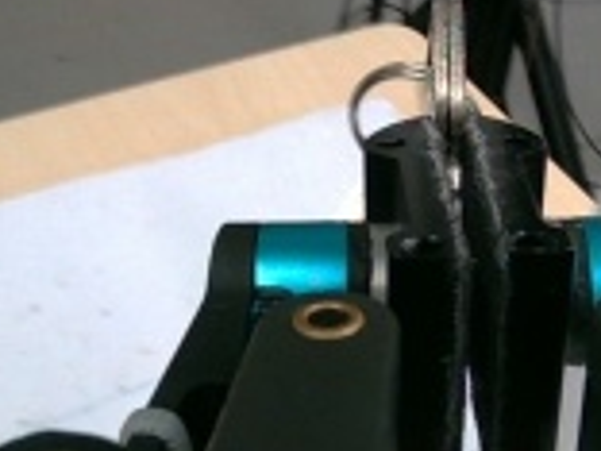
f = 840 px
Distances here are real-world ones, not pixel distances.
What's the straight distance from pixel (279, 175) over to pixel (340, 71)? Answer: Approx. 116 millimetres.
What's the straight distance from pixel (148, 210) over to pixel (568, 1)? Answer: Approx. 1710 millimetres.
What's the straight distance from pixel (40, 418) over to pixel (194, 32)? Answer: Approx. 1444 millimetres.
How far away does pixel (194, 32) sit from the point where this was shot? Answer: Approx. 1709 millimetres.
